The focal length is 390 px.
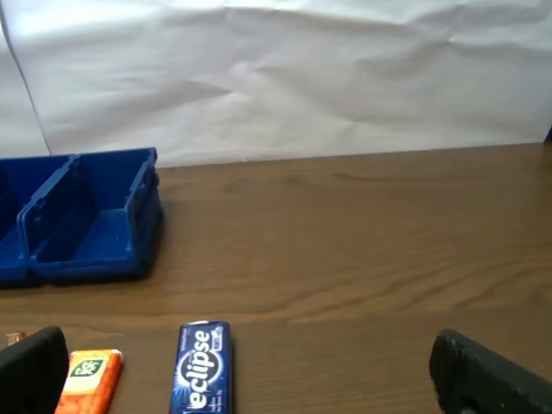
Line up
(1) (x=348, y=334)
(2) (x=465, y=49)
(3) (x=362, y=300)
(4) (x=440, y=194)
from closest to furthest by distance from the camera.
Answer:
(1) (x=348, y=334) → (3) (x=362, y=300) → (4) (x=440, y=194) → (2) (x=465, y=49)

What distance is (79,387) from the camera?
253 mm

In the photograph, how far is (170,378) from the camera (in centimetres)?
28.0

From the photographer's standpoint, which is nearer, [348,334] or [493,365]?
[493,365]

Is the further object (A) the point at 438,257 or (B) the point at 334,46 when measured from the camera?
(B) the point at 334,46

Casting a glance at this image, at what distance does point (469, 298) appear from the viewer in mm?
351

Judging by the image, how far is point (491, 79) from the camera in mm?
607

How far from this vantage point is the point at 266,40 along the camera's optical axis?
53.0cm

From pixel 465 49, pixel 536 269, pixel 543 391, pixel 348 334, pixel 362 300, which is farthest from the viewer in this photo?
pixel 465 49

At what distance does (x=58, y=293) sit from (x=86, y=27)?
35.2cm

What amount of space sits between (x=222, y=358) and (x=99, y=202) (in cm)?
31.0

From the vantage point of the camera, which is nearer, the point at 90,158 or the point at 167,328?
the point at 167,328

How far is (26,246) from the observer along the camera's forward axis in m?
0.34

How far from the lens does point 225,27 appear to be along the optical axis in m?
0.51

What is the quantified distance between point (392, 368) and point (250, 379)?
4.14 inches

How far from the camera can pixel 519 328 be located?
0.32 meters

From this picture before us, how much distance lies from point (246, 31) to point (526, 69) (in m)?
0.43

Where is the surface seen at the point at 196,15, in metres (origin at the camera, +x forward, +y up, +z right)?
(0.502, 0.252, -0.106)

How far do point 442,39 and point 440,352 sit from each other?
22.81 inches

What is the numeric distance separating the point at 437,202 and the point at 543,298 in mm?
178

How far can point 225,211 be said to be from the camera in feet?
1.61

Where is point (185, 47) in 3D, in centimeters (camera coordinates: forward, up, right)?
(52.1, 21.9, -12.4)

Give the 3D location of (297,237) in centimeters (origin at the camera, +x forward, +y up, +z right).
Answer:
(43.8, -3.5, 2.3)
